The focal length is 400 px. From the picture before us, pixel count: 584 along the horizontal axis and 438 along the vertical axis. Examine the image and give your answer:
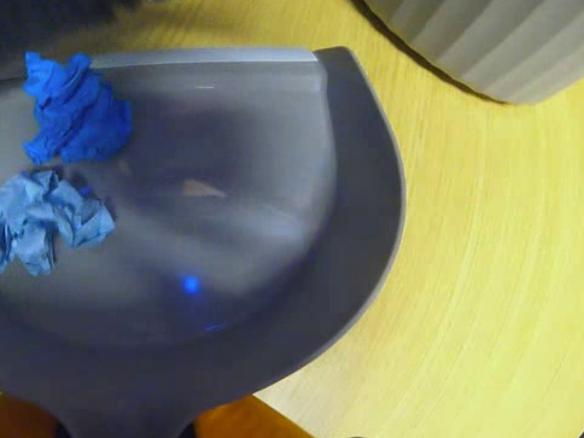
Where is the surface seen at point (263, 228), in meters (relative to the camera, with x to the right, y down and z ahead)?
(-0.011, 0.004, 0.157)

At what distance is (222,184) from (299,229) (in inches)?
1.52

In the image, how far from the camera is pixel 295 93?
16.7 cm

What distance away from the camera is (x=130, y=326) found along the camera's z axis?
0.134 metres

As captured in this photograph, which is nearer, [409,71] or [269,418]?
[269,418]

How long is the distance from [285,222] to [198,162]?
45mm

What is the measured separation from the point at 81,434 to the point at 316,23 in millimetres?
232

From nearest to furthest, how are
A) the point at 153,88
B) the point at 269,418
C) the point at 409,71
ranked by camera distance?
the point at 269,418 → the point at 153,88 → the point at 409,71

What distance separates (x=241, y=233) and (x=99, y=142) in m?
0.070

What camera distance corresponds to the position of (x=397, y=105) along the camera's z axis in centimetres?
19.3

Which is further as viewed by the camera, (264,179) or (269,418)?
(264,179)

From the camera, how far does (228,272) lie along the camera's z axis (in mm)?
150

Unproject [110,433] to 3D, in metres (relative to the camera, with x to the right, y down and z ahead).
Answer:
(-0.044, 0.073, 0.088)

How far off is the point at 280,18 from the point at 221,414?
0.206 m

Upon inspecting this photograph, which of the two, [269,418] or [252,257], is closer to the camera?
[269,418]

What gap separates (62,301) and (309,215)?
10.8 cm

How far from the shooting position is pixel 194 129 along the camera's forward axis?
151 mm

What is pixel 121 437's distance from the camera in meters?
0.088

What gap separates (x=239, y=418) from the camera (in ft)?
0.335

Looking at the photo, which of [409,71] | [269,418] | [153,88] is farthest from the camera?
[409,71]

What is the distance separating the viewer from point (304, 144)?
167 mm

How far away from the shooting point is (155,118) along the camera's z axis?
0.146 m

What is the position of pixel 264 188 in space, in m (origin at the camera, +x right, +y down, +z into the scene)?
(-0.011, -0.014, 0.159)
